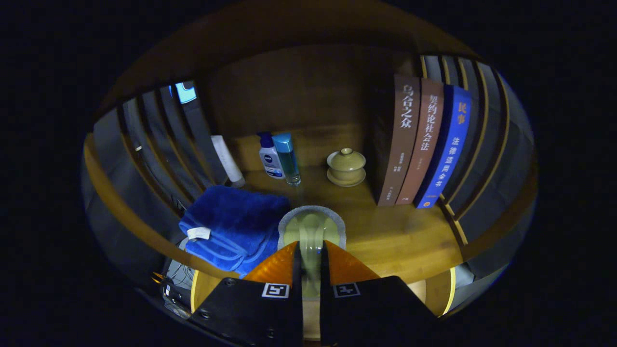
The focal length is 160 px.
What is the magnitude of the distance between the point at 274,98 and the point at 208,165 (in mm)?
243

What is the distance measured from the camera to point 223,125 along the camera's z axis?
34.9 cm

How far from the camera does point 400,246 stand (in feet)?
0.692

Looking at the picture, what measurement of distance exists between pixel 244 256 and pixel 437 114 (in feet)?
1.205

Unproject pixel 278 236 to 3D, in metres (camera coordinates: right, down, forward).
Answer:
(-0.057, 0.109, 0.246)

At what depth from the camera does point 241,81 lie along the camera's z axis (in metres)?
0.267

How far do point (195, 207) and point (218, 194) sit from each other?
0.189 feet

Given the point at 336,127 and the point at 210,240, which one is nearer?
the point at 210,240

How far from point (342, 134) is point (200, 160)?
0.347 meters

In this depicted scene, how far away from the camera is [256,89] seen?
0.285 m

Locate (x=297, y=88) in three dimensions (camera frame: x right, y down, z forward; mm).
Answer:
(-32, -226, 285)

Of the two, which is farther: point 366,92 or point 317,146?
point 317,146

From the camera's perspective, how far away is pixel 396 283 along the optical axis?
57 millimetres

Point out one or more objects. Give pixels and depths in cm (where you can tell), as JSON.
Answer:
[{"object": "spoon", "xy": [311, 231]}, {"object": "towel", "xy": [231, 224], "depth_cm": 21.7}, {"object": "countertop", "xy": [395, 236], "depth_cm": 22.9}]

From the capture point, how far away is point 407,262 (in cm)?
18.2

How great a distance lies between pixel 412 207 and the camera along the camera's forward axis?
270 millimetres

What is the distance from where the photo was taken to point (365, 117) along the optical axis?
32.2 cm

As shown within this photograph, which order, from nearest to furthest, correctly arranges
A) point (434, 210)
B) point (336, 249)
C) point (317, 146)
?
1. point (336, 249)
2. point (434, 210)
3. point (317, 146)
